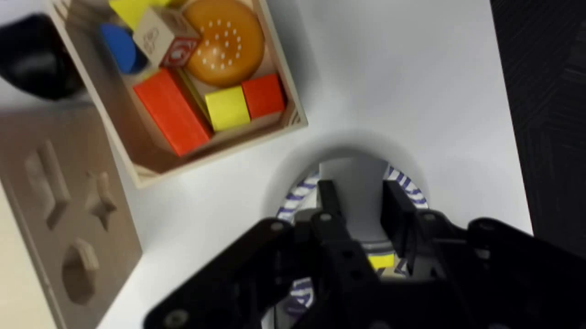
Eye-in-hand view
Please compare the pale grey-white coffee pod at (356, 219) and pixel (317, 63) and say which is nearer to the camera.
the pale grey-white coffee pod at (356, 219)
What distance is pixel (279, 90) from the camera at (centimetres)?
26.6 centimeters
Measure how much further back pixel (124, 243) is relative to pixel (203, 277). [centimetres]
18.7 centimeters
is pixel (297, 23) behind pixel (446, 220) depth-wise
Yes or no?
yes
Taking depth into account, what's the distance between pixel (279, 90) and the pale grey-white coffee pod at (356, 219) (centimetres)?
14.6 centimeters
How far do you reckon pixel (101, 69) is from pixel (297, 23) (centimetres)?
15.8 centimeters
